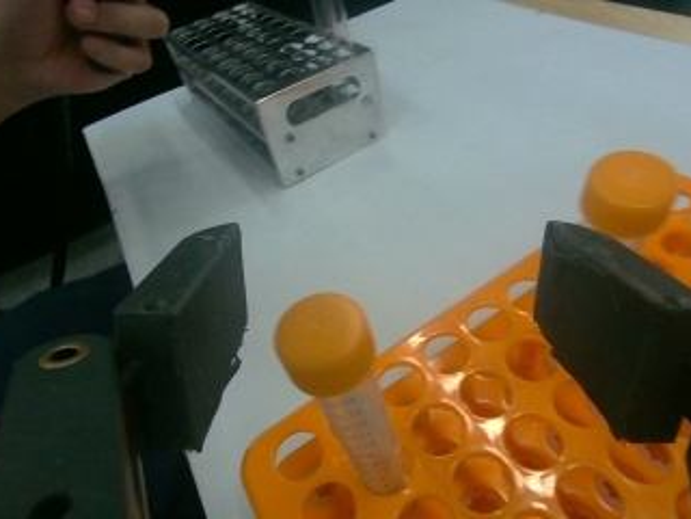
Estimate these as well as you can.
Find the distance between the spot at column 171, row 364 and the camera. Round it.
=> Roughly 0.07 metres.
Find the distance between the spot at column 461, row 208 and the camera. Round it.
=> Roughly 0.31 metres.
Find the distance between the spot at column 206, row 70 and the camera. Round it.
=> Roughly 0.40 metres.
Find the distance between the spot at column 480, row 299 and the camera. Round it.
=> Roughly 0.20 metres.
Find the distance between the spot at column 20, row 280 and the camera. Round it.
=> Roughly 1.40 metres.
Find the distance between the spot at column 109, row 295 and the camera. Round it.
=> Roughly 0.39 metres.
